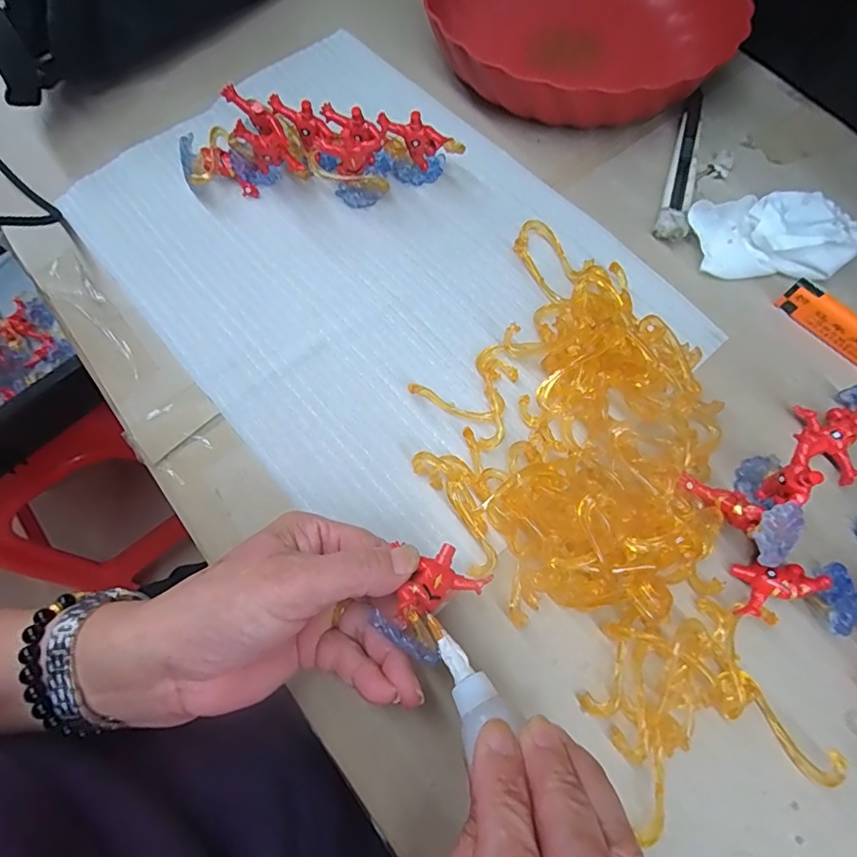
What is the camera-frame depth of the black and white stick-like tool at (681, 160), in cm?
37.1
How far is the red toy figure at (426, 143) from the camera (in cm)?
35.9
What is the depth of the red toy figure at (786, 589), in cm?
26.8
